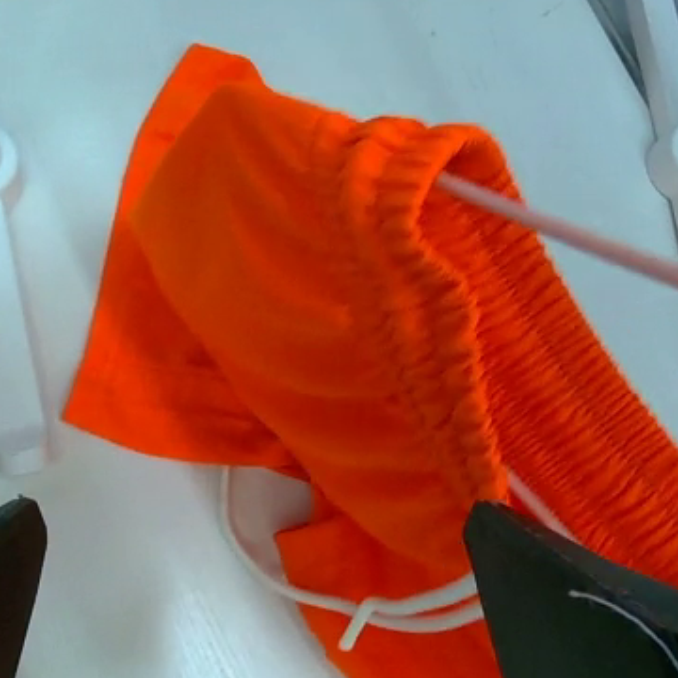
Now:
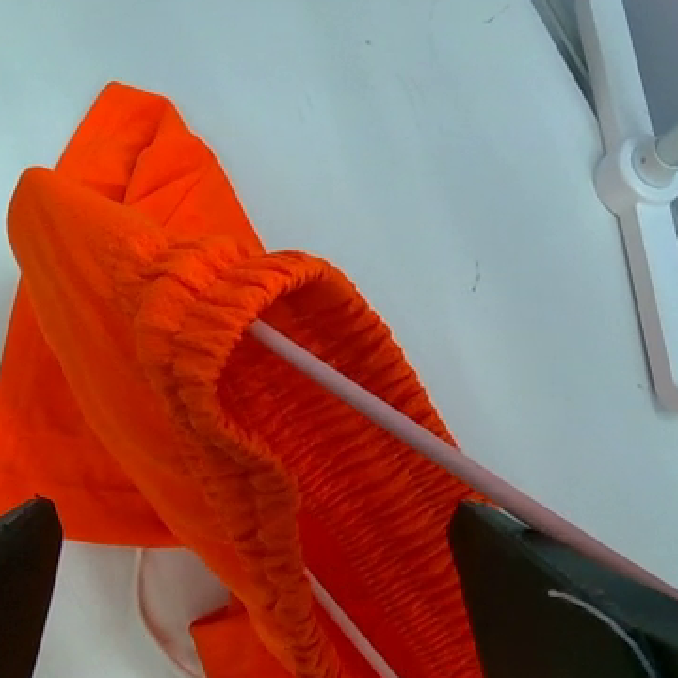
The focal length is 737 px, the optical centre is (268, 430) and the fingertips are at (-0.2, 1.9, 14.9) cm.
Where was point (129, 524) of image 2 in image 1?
[216, 443]
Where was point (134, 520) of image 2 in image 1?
[221, 440]
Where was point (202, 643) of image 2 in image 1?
[287, 549]
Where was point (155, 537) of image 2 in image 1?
[240, 456]
